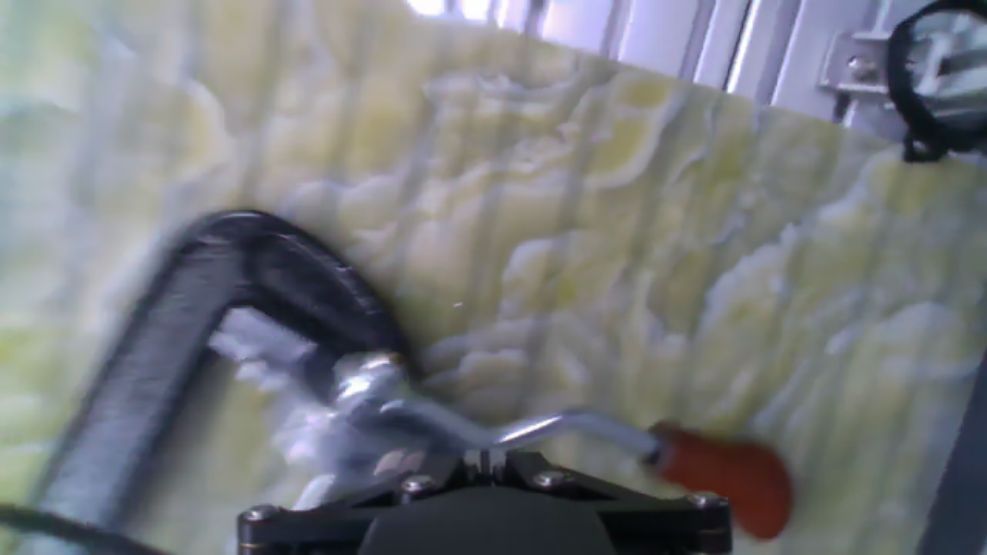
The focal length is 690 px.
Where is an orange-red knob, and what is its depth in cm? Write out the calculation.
Pixel: (725, 472)
Edge pixels: (656, 425), (790, 510)
Span in pixels = sqrt((790 - 656)**2 + (510 - 425)**2) = 159 px
Real span ~ 8.7 cm
Distance = focal length * real span / span in pixels = 690 * 8.7 / 159 = 37.8 cm
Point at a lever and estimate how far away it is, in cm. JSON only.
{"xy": [614, 432], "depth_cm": 39.7}
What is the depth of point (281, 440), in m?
0.403
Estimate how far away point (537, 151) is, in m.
0.407
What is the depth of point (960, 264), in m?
0.421
